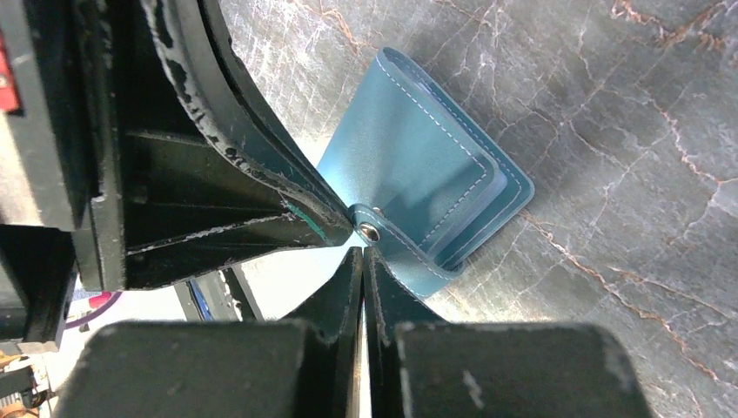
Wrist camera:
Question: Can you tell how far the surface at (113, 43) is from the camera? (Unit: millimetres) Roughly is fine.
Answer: 53 mm.

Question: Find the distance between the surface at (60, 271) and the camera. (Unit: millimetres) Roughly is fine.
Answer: 93 mm.

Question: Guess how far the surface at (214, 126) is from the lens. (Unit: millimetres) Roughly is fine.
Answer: 72 mm.

